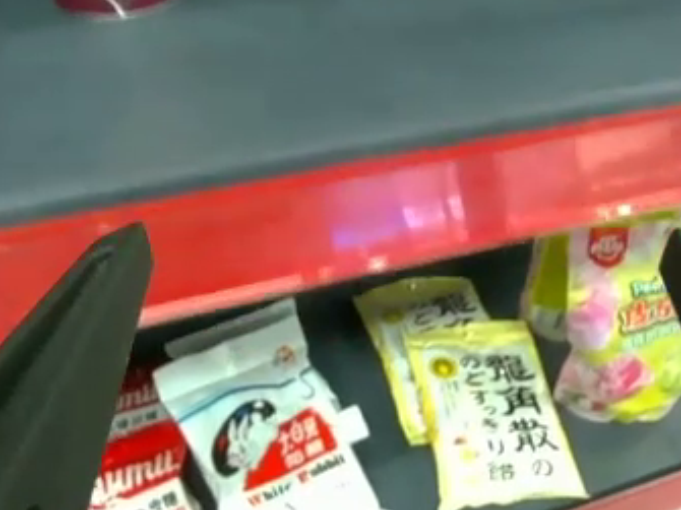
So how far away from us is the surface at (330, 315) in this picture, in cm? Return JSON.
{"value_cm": 72.6}
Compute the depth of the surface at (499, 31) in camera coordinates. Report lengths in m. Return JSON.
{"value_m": 0.306}
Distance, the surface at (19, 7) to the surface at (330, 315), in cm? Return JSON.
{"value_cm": 45.5}
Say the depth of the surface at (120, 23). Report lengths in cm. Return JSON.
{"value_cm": 32.1}
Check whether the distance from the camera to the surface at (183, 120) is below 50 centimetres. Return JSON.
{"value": true}
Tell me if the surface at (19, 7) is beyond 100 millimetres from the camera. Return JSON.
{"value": true}
